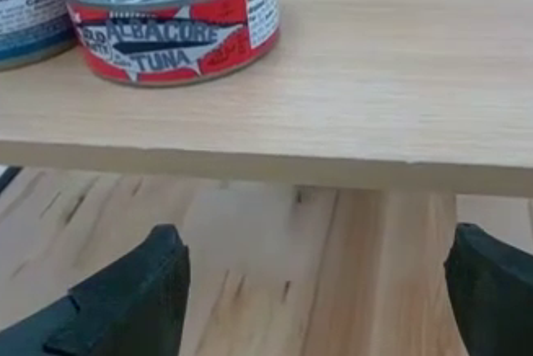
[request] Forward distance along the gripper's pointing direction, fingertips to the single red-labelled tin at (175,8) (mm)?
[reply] Looks like 72 millimeters.
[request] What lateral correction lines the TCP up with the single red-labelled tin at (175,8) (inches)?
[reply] About 1.5 inches to the left, I think.
